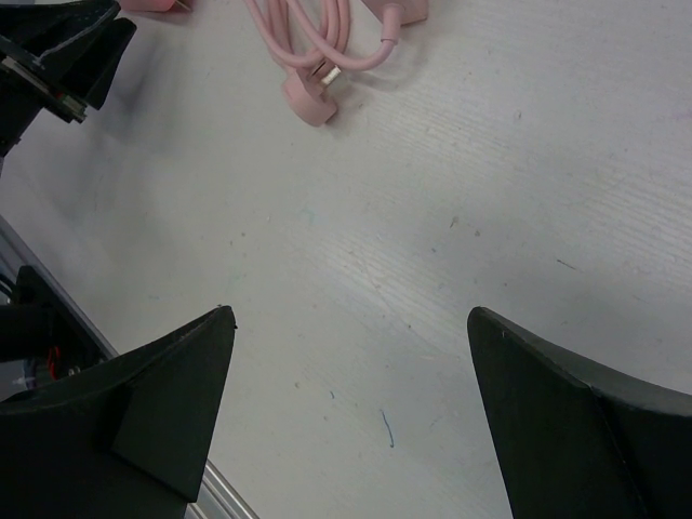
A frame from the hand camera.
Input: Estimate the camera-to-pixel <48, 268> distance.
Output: I'd estimate 52.4 centimetres.
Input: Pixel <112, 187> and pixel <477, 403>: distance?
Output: It comes to 41.1 centimetres.
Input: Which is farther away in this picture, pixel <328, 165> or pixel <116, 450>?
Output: Pixel <328, 165> is more distant.
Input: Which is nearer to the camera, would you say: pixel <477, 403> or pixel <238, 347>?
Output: Pixel <477, 403> is closest.
